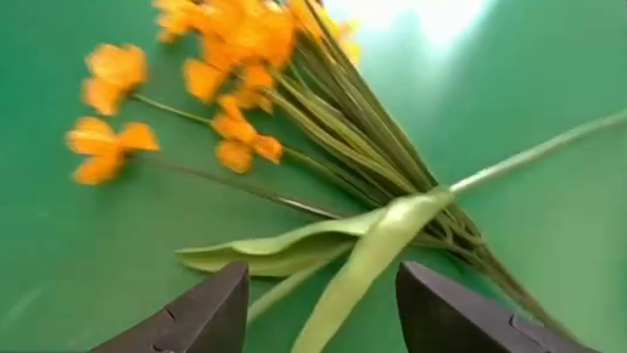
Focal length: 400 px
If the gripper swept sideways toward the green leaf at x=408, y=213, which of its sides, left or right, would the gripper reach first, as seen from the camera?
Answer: left
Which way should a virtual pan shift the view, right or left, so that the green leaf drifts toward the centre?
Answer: right
